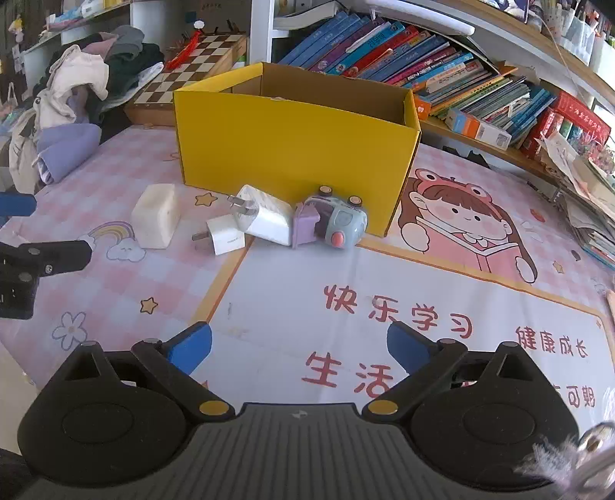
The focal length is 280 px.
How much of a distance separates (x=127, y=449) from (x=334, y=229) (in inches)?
8.83

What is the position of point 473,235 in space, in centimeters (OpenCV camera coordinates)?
(21.9, -2.6, 30.9)

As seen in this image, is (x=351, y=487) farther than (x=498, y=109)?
No

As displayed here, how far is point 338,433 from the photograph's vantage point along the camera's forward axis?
0.05 metres

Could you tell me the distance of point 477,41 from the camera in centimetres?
45.0

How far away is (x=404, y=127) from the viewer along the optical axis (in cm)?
20.1

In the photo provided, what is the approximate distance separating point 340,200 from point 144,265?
18.7 centimetres

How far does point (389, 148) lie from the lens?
8.57 inches

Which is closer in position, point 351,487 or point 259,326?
point 351,487

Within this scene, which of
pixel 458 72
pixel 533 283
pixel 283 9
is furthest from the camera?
pixel 283 9

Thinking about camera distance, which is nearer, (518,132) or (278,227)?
(278,227)

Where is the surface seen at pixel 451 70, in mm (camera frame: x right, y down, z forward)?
(325, -388, 446)

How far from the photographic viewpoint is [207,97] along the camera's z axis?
9.17 inches

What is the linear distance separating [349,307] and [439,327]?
0.08 metres

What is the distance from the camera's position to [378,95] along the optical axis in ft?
1.19

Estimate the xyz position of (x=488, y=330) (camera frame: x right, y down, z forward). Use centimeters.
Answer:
(17.5, 6.8, 21.5)

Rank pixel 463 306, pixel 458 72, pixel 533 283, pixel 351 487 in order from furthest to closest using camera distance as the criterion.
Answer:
pixel 458 72
pixel 533 283
pixel 463 306
pixel 351 487

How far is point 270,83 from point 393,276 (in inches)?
13.95

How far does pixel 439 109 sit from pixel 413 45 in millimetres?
154

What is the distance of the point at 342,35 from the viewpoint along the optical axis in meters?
0.47

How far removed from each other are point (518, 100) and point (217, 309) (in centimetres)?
70.3

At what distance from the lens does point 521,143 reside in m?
0.49

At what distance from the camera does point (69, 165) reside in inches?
12.87
